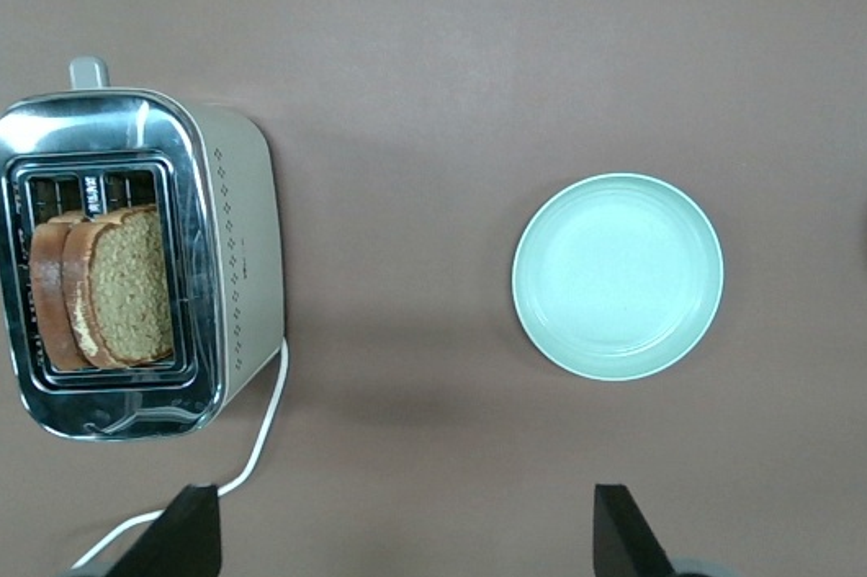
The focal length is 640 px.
Input: Stitching this image onto the left end of a panorama, would the chrome two-slot toaster sit nearer the stitch line than the far edge?
(1) no
(2) yes
Output: 1
Input: Panning which way, right or left, would be a mistake if you want the chrome two-slot toaster centred in the shot?
(1) left
(2) right
Output: 2
